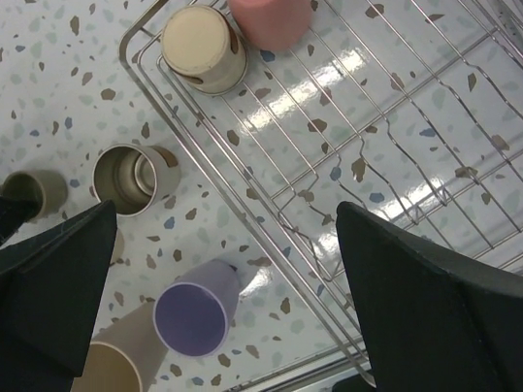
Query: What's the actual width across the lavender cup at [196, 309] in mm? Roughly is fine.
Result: 75
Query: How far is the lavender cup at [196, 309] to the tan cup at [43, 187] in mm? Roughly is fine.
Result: 238
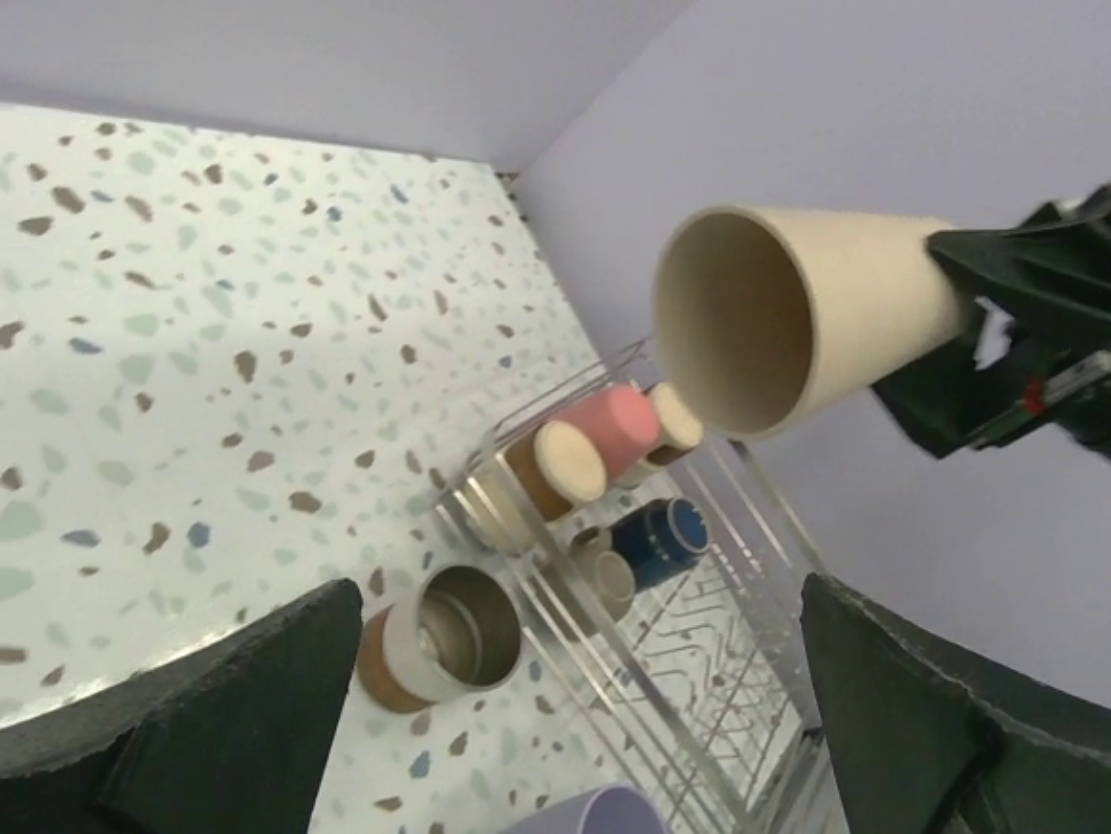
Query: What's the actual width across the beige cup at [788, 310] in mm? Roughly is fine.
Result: 75
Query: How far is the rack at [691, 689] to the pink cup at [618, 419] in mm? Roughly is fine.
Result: 281
